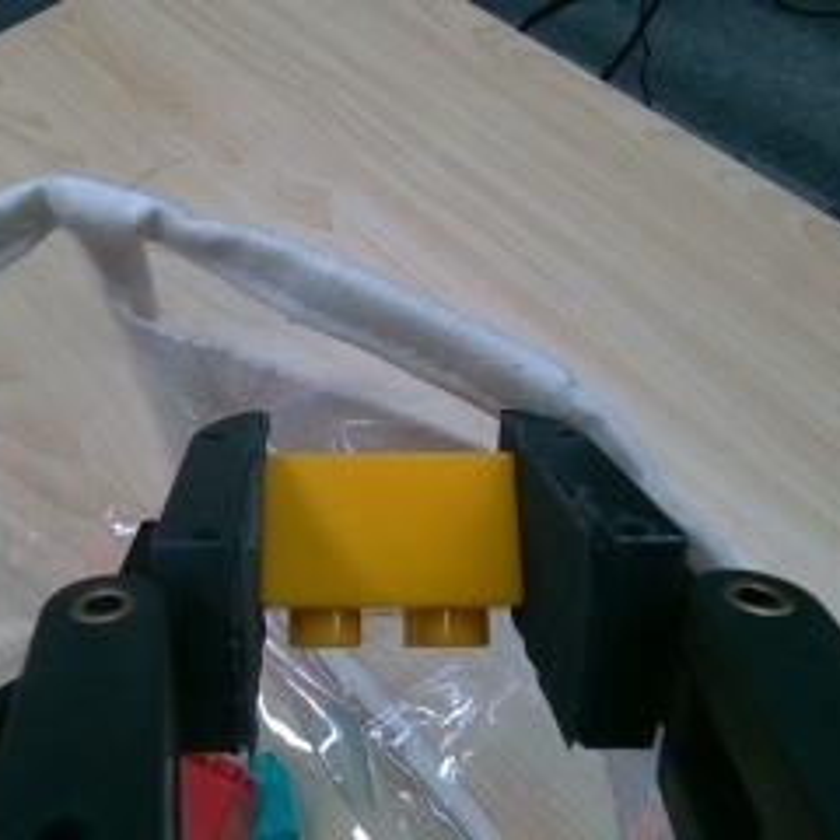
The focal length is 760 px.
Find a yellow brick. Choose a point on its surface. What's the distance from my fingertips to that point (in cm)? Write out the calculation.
Where the fingertips would meet: pixel (376, 479), depth ≈ 11.2 cm
Yellow brick: pixel (386, 526), depth ≈ 9.4 cm
Forward = object depth - fingertip depth = 9.4 - 11.2 = -1.8 cm
Right of the fingertips ≈ 0.0 cm
Down from the fingertips ≈ 0.5 cm
Straight-line distance = √(forward² + right² + down²) = √((-1.8)² + 0.0² + 0.5²) = 1.9 cm
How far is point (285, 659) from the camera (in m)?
0.273
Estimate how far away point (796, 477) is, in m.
0.303
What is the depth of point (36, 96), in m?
0.421
